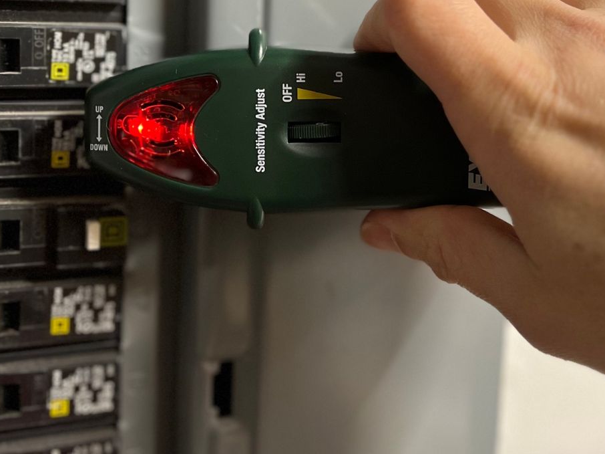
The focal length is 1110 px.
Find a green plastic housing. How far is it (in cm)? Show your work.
Location: (302, 167)
Edges: (86, 107), (465, 152)
Span in pixels = √((465 - 86)² + (152 - 107)²) = 382 px
Real span ≈ 10.0 cm
Depth = focal length × real span / span in pixels = 1110 × 10.0 / 382 = 29.1 cm
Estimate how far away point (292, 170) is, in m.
0.290
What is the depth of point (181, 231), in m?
0.326
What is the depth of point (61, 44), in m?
0.308
